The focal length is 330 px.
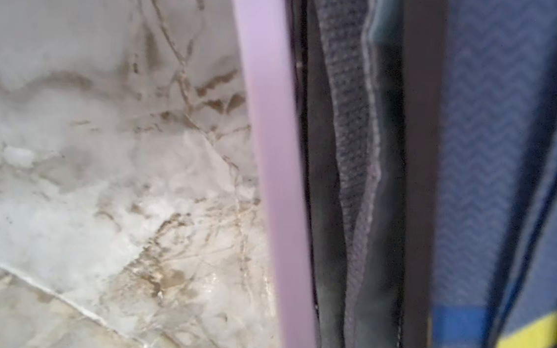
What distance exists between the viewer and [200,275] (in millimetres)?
148

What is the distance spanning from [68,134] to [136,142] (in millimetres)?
25

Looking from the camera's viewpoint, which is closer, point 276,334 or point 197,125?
point 197,125

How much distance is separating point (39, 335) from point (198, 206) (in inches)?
3.91

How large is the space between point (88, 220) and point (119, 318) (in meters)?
0.046

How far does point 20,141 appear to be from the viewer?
0.450 feet

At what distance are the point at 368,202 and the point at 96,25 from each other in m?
0.109

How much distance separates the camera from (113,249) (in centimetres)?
14.7

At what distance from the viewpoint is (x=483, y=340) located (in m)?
0.062

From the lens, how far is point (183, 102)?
12.9 cm

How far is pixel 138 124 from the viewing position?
0.132m

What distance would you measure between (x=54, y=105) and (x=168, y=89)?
0.043m

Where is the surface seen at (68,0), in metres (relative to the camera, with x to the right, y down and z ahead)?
(-0.070, -0.054, 0.123)

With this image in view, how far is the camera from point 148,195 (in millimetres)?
140

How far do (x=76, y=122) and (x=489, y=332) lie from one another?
0.478 ft

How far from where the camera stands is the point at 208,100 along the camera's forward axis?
128 millimetres

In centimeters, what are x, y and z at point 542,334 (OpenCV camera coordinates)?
(5.3, 3.0, 6.0)

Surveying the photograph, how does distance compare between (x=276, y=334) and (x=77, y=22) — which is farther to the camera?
(x=276, y=334)

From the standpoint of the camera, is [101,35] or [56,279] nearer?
[101,35]

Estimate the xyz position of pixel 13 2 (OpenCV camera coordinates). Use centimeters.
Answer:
(-8.8, -5.3, 12.4)

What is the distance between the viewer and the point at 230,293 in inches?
5.90
